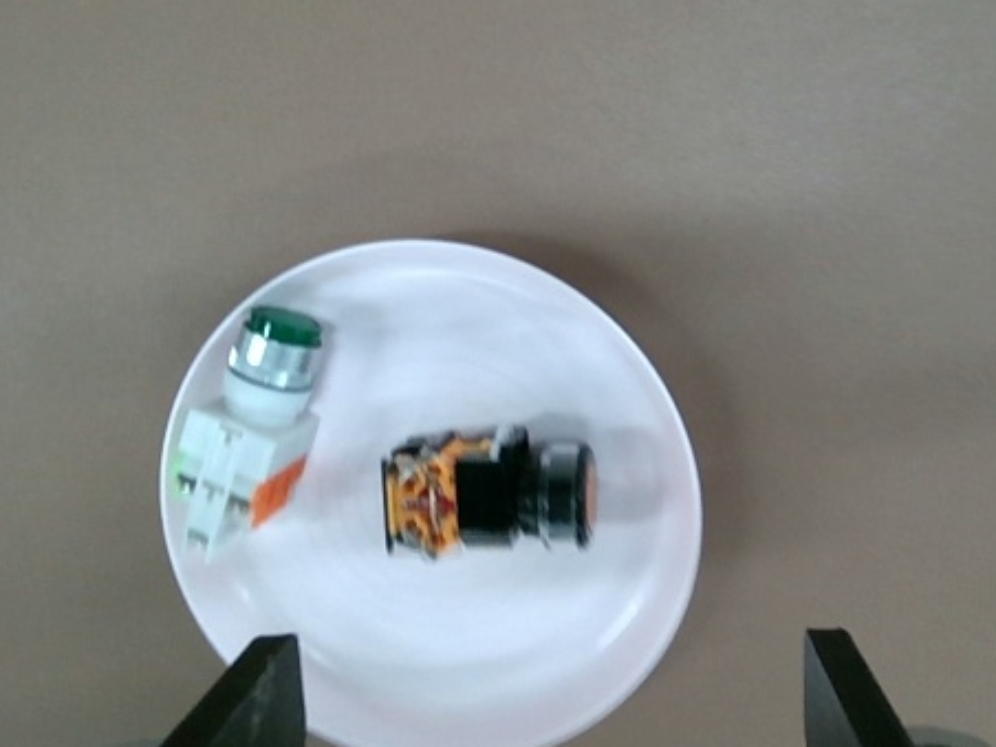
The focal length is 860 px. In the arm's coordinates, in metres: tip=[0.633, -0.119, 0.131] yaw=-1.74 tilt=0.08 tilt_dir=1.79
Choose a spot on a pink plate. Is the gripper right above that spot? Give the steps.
Pink plate: pixel (452, 686)
Spot straight below the gripper: (599, 464)
Offset right in the image ≈ -0.057 m
Offset up in the image ≈ -0.089 m
Image right, in the arm's axes = (cos(yaw), sin(yaw)) = (cos(-1.74), sin(-1.74)) = (-0.168, -0.986)
Image up, in the arm's axes = (-sin(yaw), cos(yaw)) = (0.986, -0.168)
Move = offset right * image right + offset up * image up = -0.057 * (-0.168, -0.986) + (-0.089) * (0.986, -0.168) = (-0.078, 0.071) m
Goal = tip + move = (0.633, -0.119) + (-0.078, 0.071) = (0.555, -0.048) m
Distance to move = sqrt((-0.078)^2 + 0.071^2) = 0.105 m
Lined up (within 0.02 m)? 0.105 >= 0.02, so no
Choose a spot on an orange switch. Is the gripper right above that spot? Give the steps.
Orange switch: pixel (488, 490)
Spot straight below the gripper: (599, 464)
Offset right in the image ≈ -0.035 m
Offset up in the image ≈ -0.004 m
Image right, in the arm's axes = (cos(yaw), sin(yaw)) = (cos(-1.74), sin(-1.74)) = (-0.168, -0.986)
Image up, in the arm's axes = (-sin(yaw), cos(yaw)) = (0.986, -0.168)
Move = offset right * image right + offset up * image up = -0.035 * (-0.168, -0.986) + (-0.004) * (0.986, -0.168) = (0.002, 0.035) m
Goal = tip + move = (0.633, -0.119) + (0.002, 0.035) = (0.635, -0.084) m
Distance to move = sqrt(0.002^2 + 0.035^2) = 0.035 m
Lined up (within 0.02 m)? 0.035 >= 0.02, so no
